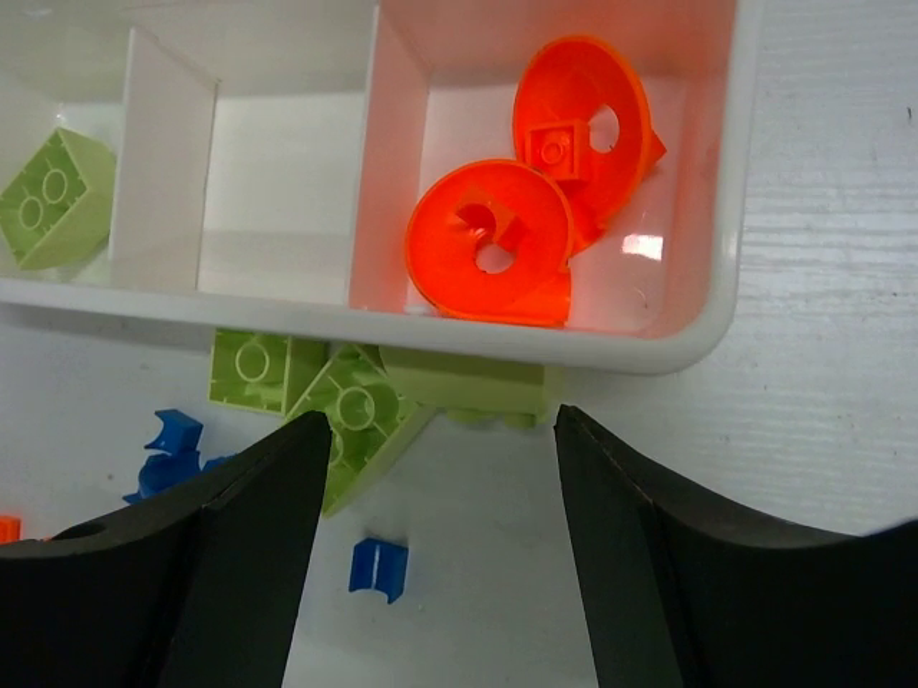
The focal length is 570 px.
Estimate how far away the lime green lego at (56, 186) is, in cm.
21.9
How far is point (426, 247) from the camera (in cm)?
16.3
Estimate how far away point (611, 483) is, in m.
0.094
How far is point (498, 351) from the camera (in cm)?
11.7
